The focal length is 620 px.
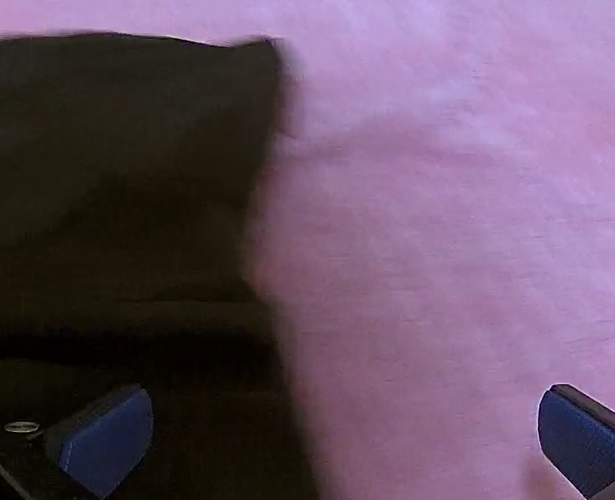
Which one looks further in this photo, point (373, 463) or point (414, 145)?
point (414, 145)

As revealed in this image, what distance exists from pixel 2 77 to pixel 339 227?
0.678 ft

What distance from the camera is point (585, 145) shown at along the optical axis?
292 millimetres

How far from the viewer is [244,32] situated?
1.139 feet

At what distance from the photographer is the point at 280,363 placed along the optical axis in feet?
0.697

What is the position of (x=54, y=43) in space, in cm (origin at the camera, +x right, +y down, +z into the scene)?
(-14.7, -11.7, 32.4)

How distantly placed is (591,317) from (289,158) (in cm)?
14.9

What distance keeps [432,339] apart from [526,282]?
4.9 centimetres

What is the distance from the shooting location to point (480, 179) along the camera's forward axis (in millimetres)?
274

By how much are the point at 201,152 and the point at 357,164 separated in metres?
0.070

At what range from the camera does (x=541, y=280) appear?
24.0 cm

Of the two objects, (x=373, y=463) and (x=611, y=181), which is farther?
(x=611, y=181)

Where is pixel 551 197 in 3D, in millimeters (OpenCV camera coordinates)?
(111, -24, 269)

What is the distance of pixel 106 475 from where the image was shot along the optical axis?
110mm

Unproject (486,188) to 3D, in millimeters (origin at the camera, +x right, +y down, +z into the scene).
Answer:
(80, -28, 271)

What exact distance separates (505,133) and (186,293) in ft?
0.580

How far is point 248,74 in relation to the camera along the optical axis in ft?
0.996

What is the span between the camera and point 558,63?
1.099 feet

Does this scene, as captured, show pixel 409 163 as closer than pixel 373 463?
No

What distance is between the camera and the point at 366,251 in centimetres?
24.9

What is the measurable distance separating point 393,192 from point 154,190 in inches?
4.01
